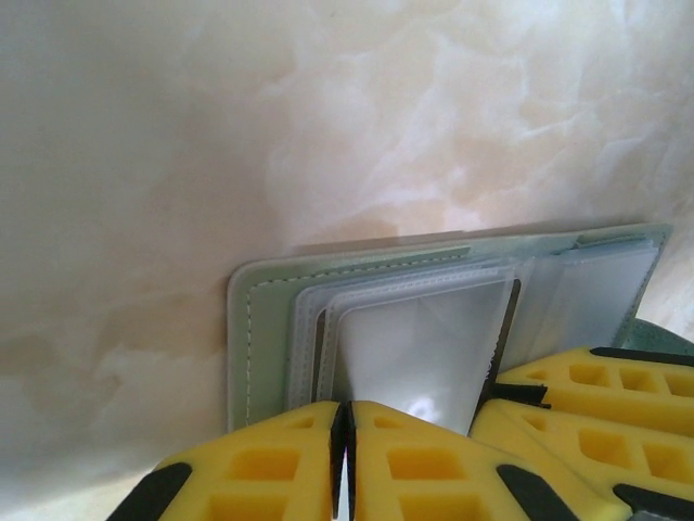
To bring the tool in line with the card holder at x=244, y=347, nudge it left.
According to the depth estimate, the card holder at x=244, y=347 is 8.2 cm from the camera.
